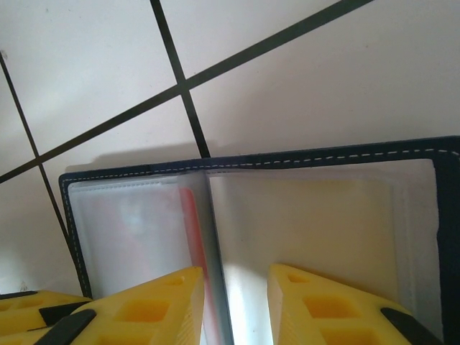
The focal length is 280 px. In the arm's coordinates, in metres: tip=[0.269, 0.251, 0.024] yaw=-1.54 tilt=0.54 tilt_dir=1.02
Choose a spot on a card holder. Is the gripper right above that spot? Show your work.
Card holder: at (436, 154)
Going straight down, the gripper lands at: (247, 268)
Gap right in the picture: about 0.052 m
Gap up in the picture: about 0.042 m
Picture right, in the arm's axes = (cos(yaw), sin(yaw)) = (cos(-1.54), sin(-1.54)) = (0.031, -1.000)
Picture up, in the arm's axes = (-sin(yaw), cos(yaw)) = (1.000, 0.031)
Move = gap right * picture right + gap up * picture up = 0.052 * (0.031, -1.000) + 0.042 * (1.000, 0.031) = (0.044, -0.051) m
Target = tip + move = (0.269, 0.251) + (0.044, -0.051) = (0.313, 0.200) m
Distance to move = sqrt(0.044^2 + (-0.051)^2) = 0.067 m
Lined up (within 0.02 m)? 0.067 >= 0.02, so no
